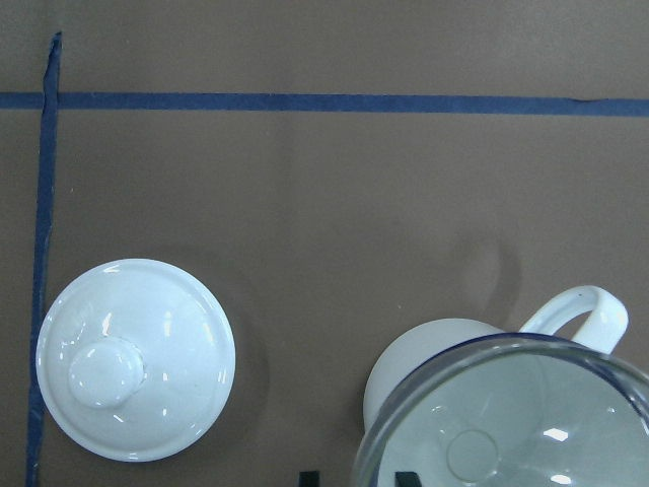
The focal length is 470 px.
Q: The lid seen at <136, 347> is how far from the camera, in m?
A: 0.24 meters.
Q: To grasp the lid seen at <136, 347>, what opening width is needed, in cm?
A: 10 centimeters.
